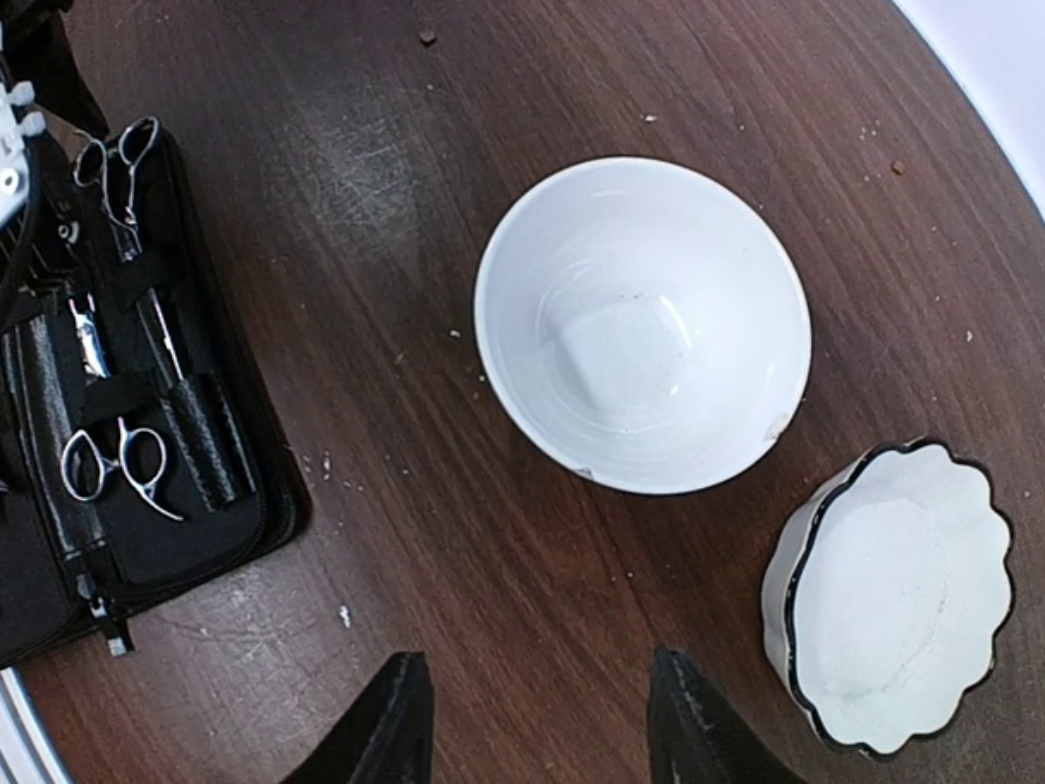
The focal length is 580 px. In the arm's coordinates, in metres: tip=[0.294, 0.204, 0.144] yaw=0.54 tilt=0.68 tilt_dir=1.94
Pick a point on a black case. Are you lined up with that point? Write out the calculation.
Black case: pixel (69, 568)
Spot straight below the gripper: (494, 592)
Offset right in the image ~ -0.190 m
Offset up in the image ~ -0.003 m
Image right, in the arm's axes = (cos(yaw), sin(yaw)) = (cos(0.54), sin(0.54)) = (0.858, 0.514)
Image up, in the arm's axes = (-sin(yaw), cos(yaw)) = (-0.514, 0.858)
Move = offset right * image right + offset up * image up = -0.190 * (0.858, 0.514) + (-0.003) * (-0.514, 0.858) = (-0.161, -0.100) m
Goal = tip + move = (0.294, 0.204) + (-0.161, -0.100) = (0.133, 0.104) m
Length of the move = sqrt((-0.161)**2 + (-0.100)**2) = 0.190 m
Lined up (within 0.02 m)? 0.190 >= 0.02, so no
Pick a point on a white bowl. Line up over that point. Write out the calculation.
White bowl: pixel (647, 341)
Spot straight below the gripper: (494, 592)
Offset right in the image ~ 0.063 m
Offset up in the image ~ 0.101 m
Image right, in the arm's axes = (cos(yaw), sin(yaw)) = (cos(0.54), sin(0.54)) = (0.858, 0.514)
Image up, in the arm's axes = (-sin(yaw), cos(yaw)) = (-0.514, 0.858)
Move = offset right * image right + offset up * image up = 0.063 * (0.858, 0.514) + 0.101 * (-0.514, 0.858) = (0.002, 0.119) m
Goal = tip + move = (0.294, 0.204) + (0.002, 0.119) = (0.296, 0.323) m
Length of the move = sqrt(0.002**2 + 0.119**2) = 0.119 m
Lined up already (within 0.02 m)? 0.119 >= 0.02, so no
